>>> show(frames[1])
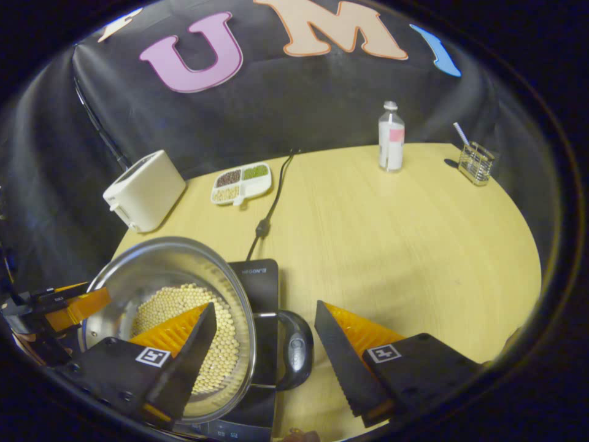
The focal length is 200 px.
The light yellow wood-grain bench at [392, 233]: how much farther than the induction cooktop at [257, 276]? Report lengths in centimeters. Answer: Approximately 9.3 centimetres.
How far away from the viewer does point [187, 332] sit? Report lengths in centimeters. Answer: Somewhere near 8.7 centimetres.
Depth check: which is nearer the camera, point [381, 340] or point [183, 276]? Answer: Point [381, 340] is closer to the camera.
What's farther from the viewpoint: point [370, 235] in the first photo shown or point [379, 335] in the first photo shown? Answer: Point [370, 235] in the first photo shown is the farther one.
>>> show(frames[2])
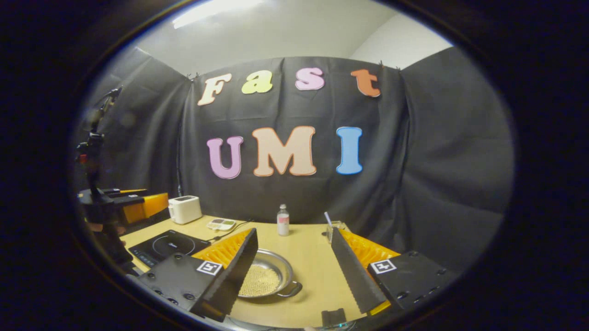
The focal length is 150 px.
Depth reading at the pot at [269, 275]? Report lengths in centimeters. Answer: The pot at [269, 275] sits about 38.1 centimetres away.
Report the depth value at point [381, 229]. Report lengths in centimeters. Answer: It's 84.1 centimetres away.
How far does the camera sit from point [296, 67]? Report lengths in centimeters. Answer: About 82.2 centimetres.
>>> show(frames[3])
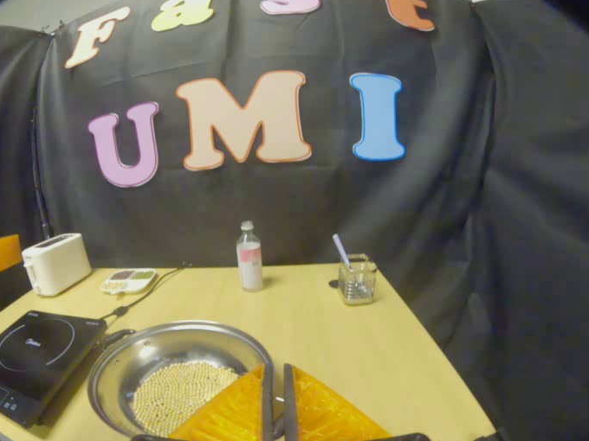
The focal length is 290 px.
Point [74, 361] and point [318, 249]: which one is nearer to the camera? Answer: Pretty sure it's point [74, 361].
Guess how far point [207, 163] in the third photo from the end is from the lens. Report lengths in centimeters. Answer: Depth: 61.0 centimetres.
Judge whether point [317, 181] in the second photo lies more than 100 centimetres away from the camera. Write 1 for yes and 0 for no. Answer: 0
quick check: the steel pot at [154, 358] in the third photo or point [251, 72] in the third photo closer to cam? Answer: The steel pot at [154, 358] in the third photo is nearer the lens.
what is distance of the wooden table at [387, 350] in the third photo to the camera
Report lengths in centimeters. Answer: That's 44.1 centimetres.
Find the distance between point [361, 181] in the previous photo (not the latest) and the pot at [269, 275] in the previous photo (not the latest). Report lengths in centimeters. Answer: It's about 73.9 centimetres.
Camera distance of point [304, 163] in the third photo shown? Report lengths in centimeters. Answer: 79.6 centimetres.
